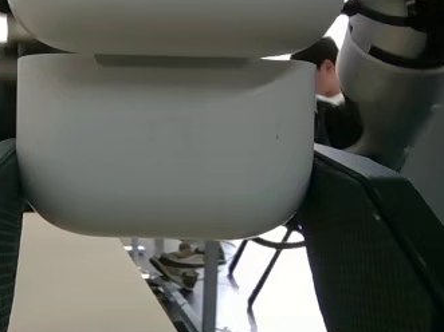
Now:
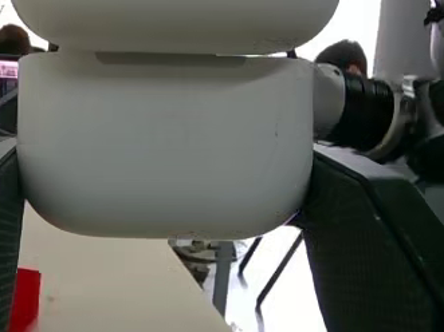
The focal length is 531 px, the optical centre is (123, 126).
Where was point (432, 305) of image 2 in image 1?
on the gripper
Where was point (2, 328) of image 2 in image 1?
on the gripper
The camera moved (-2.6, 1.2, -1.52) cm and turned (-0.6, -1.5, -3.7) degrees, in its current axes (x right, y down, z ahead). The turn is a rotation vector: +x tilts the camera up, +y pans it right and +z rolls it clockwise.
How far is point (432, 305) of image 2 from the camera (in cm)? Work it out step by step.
In image 1: it moves with the camera, so can't triangulate
Depth by eye ≈ 6.0 cm
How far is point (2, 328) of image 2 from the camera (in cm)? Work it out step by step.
In image 1: it moves with the camera, so can't triangulate
Depth by eye ≈ 7.8 cm
